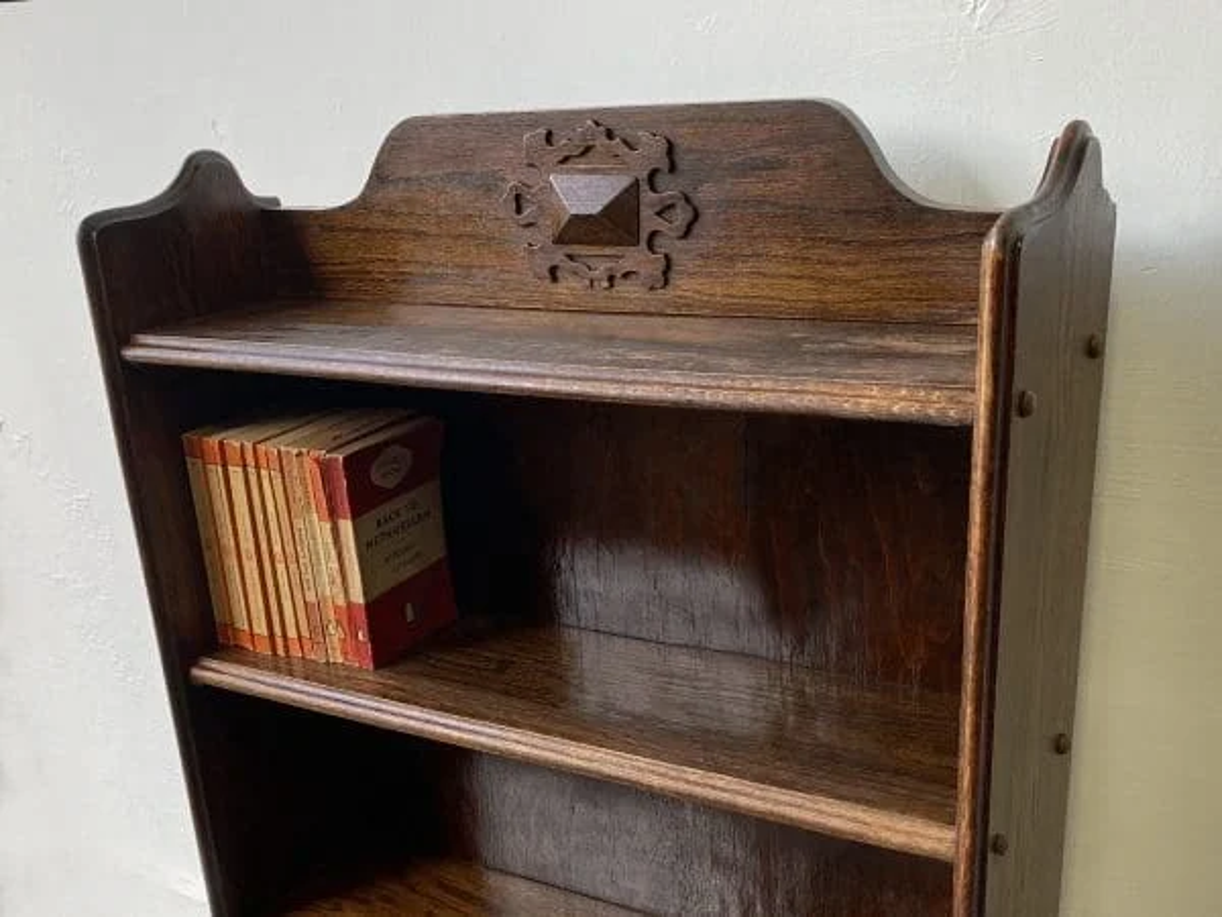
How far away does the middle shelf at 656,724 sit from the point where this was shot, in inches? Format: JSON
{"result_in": 57.3}
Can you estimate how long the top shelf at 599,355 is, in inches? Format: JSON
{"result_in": 23.0}
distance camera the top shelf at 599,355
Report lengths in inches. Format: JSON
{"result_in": 53.0}
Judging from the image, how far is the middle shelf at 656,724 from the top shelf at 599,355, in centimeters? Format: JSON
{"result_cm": 29.3}
